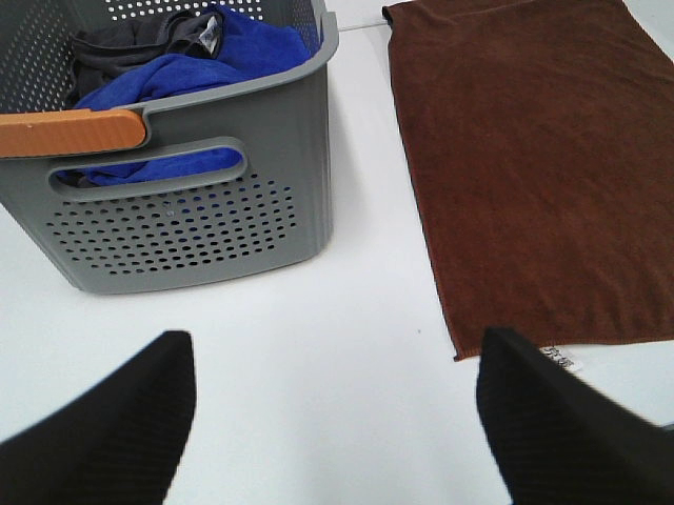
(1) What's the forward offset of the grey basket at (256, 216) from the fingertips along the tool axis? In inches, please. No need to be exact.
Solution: Approximately 10 inches.
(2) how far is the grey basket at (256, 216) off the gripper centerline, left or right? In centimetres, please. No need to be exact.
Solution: Maybe 5 centimetres left.
